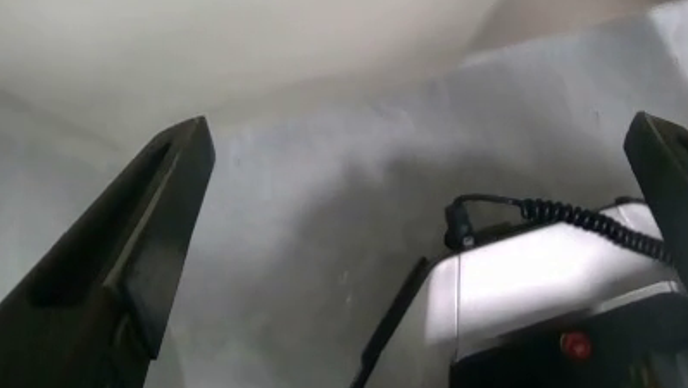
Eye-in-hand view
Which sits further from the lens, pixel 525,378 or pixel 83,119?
pixel 525,378
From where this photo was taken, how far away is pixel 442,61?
57.5 centimeters
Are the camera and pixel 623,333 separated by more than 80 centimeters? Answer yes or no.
no
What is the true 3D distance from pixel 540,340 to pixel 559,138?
36.2 centimeters
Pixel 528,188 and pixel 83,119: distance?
58.4 centimeters
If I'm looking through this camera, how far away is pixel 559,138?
80.2 centimeters
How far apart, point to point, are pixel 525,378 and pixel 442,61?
32.8 centimeters
